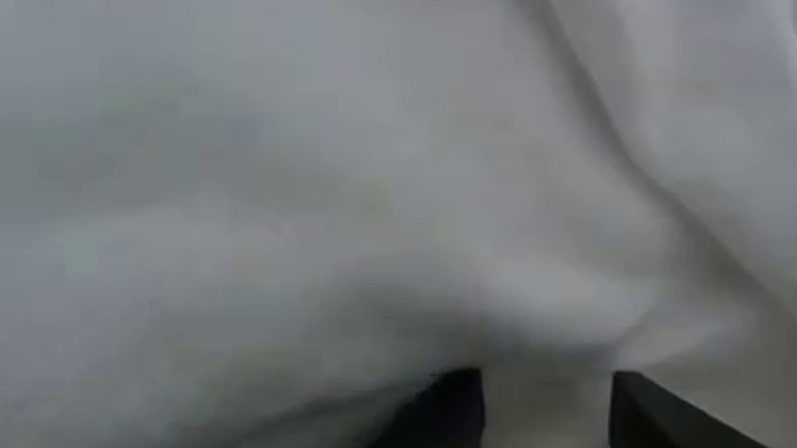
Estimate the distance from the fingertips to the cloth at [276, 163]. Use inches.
2 in
